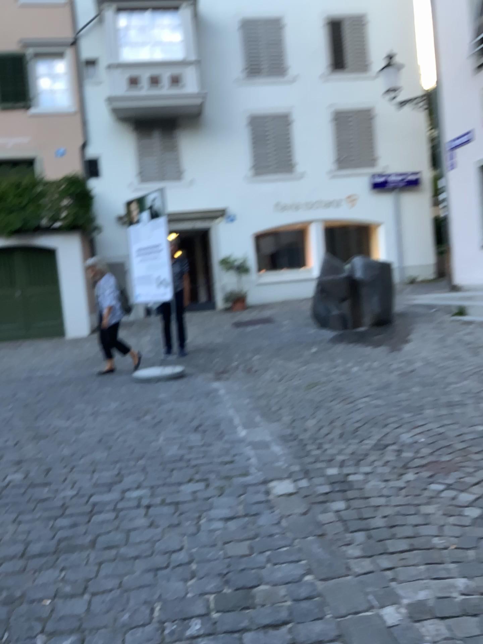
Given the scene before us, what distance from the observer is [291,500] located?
2787 millimetres

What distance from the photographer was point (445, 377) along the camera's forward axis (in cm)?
477

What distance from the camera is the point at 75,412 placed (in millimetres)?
4738

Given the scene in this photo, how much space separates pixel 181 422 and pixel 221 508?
1.54m

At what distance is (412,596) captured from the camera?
1.94m

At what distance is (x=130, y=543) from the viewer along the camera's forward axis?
8.18ft

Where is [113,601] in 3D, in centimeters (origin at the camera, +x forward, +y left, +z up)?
(208, 49, -110)

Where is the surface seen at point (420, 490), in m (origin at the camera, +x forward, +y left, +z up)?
(2.74, -0.91, -0.89)

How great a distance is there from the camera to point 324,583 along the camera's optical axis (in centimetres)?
207

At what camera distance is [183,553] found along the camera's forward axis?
7.77 ft

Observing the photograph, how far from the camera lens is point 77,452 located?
3.74m

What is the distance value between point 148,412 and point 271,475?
174 cm

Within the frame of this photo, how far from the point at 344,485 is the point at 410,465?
435 millimetres

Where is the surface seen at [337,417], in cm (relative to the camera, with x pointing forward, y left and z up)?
(407, -73, -77)

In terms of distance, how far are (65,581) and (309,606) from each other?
1019 millimetres

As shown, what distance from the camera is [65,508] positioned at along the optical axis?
9.56 ft
